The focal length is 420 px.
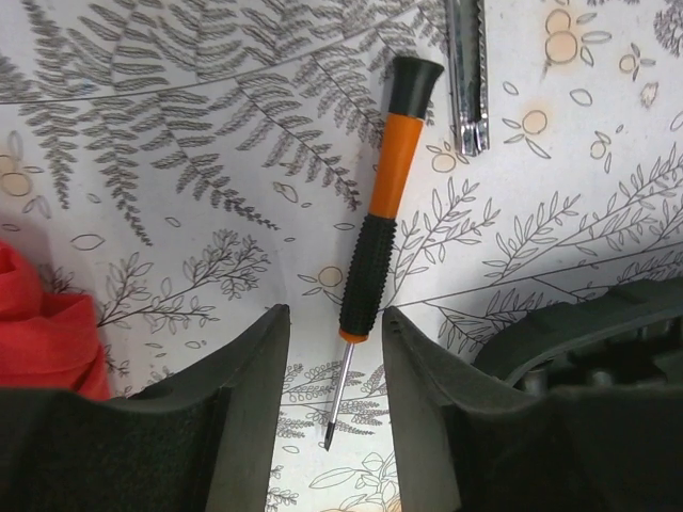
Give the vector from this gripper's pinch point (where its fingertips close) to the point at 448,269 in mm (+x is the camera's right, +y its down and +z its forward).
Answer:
(42, -16, 4)

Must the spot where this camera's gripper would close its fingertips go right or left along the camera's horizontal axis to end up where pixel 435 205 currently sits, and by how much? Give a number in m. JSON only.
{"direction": "right", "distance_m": 0.036}

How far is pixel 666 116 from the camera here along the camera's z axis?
14.4 cm

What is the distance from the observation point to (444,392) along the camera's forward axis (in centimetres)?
7.5

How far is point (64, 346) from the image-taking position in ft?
0.407

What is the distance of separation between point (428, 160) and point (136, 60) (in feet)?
0.317

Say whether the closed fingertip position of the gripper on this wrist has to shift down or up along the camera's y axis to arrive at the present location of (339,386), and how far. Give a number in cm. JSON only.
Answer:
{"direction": "down", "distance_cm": 3.0}

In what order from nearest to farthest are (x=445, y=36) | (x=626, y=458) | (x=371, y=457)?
(x=626, y=458) < (x=445, y=36) < (x=371, y=457)

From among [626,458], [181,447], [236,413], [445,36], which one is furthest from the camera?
[445,36]

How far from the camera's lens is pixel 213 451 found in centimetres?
6.4

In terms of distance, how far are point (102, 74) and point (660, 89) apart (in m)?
0.182

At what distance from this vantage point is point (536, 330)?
141 millimetres

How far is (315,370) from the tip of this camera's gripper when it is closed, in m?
0.027

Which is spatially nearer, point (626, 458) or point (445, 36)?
point (626, 458)

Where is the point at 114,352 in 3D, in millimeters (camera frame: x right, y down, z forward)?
(-84, 33, 151)

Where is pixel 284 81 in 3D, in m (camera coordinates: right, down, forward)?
(-0.019, -0.056, 0.129)

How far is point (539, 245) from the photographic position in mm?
154

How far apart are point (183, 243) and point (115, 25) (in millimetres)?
68

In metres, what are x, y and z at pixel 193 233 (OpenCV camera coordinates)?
(-0.051, -0.010, 0.141)

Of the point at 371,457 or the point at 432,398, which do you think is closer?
the point at 432,398

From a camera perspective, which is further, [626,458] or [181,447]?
[181,447]

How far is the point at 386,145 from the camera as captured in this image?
0.422 feet

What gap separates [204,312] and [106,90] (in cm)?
7.8

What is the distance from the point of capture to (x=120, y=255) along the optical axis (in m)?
0.140

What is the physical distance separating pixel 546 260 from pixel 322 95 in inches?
3.99

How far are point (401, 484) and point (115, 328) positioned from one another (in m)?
0.111

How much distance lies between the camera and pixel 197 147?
0.133 metres
